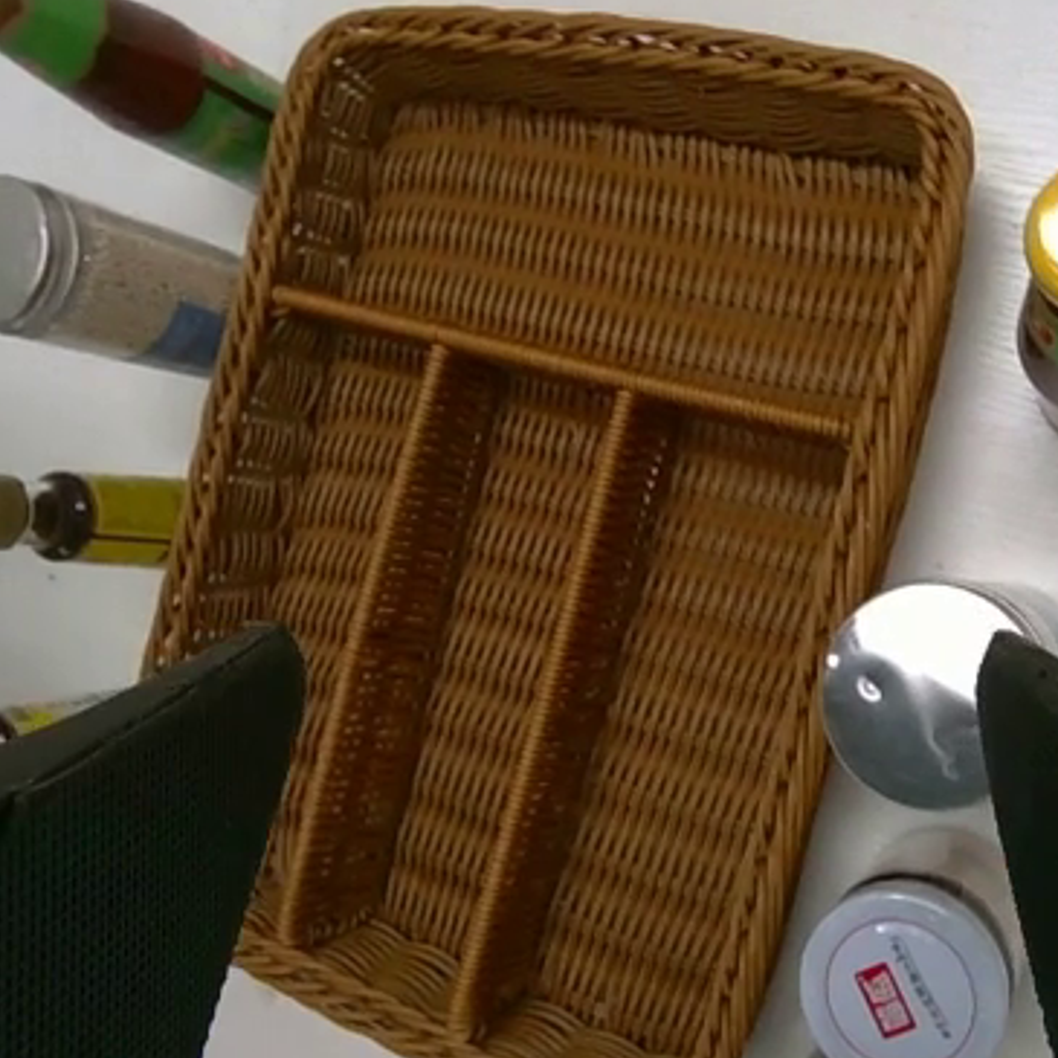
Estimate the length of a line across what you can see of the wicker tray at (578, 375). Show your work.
Actual span ≈ 40.1 cm
Edge pixels: (407, 1054), (662, 24)
Span in the image = √((662 − 407)² + (1054 − 24)²) = 1061 px
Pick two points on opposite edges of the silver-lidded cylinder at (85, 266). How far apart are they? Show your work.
Actual span ≈ 5.4 cm
Edge pixels: (63, 344), (102, 208)
Span in the image = √((102 − 63)² + (344 − 208)²) = 141 px
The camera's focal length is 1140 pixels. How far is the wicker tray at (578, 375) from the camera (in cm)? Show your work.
Depth = focal length × actual span / span in the image = 1140 × 40.1 / 1061 = 43.1 cm
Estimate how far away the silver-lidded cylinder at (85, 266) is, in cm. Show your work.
Depth = focal length × actual span / span in the image = 1140 × 5.4 / 141 = 43.7 cm
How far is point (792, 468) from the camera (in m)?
0.448
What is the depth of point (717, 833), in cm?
45.0
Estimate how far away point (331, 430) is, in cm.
52.6
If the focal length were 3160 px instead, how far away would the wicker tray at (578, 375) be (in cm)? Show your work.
Depth = focal length × actual span / span in the image = 3160 × 40.1 / 1061 = 119.4 cm
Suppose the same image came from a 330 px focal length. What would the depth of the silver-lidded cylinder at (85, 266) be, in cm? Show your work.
Depth = focal length × actual span / span in the image = 330 × 5.4 / 141 = 12.6 cm
